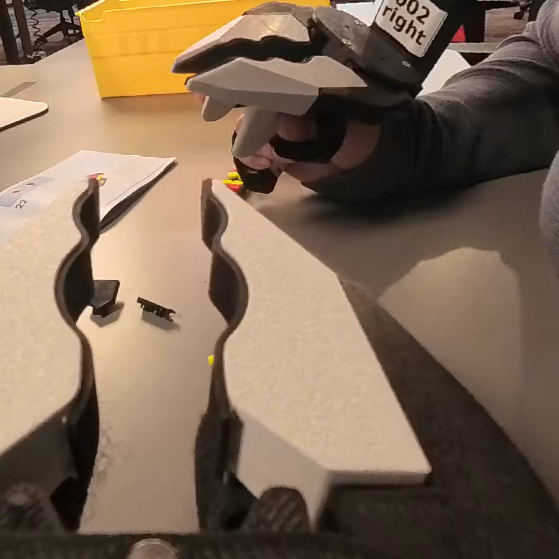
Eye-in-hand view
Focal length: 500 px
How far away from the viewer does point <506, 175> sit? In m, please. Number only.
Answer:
0.399
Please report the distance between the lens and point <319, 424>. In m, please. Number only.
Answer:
0.075
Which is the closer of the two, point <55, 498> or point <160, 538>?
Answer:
point <160, 538>
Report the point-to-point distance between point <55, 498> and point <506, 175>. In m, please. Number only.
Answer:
0.361
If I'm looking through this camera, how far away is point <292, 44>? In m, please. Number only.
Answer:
0.254
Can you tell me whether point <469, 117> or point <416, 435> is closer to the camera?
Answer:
point <416, 435>
